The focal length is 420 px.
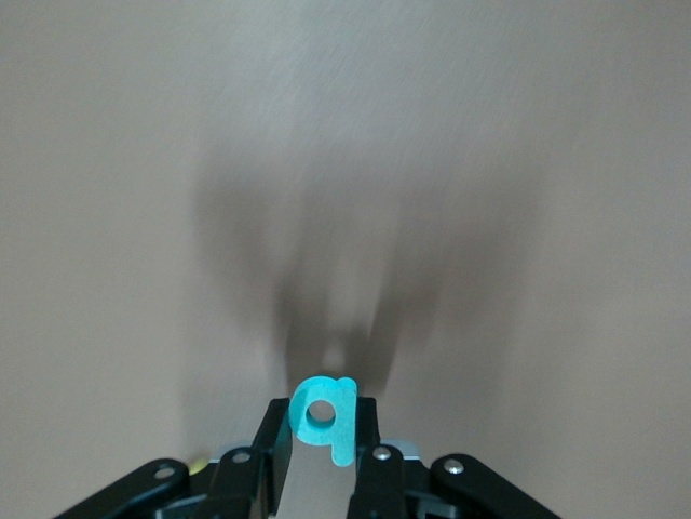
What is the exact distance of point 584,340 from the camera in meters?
0.168

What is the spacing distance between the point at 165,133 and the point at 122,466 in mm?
138

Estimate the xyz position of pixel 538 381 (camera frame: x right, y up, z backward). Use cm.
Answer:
(7.8, -4.8, -17.1)

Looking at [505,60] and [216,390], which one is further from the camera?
[216,390]

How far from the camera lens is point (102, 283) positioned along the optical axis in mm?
159

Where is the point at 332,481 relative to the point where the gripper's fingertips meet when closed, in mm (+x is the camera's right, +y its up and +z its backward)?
(3, -31, -14)

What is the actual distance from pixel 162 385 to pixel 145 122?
0.333 ft

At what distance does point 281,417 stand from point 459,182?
4.19 inches

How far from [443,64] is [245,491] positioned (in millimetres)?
145

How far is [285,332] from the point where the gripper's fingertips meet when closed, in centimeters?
3.8

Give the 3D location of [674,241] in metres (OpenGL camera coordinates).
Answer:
(0.126, 0.009, -0.161)

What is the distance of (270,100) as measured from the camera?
148 mm

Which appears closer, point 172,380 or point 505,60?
point 505,60

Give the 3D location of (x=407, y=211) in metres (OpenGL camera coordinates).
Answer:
(0.022, 0.020, -0.157)

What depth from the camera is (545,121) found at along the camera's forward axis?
151 mm

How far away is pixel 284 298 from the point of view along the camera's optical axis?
0.162 m

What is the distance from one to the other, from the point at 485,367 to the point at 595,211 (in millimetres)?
74

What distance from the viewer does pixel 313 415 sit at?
0.170 meters

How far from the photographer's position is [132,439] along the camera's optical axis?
0.172 metres

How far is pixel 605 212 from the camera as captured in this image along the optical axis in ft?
0.518

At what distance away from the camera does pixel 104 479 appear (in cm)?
17.6

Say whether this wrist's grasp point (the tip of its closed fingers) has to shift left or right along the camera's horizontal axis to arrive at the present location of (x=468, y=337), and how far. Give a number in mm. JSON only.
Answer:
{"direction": "right", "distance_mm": 58}

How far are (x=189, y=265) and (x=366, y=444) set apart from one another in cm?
9.1

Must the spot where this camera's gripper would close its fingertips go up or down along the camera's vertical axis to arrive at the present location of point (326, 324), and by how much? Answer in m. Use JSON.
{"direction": "up", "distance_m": 0.038}
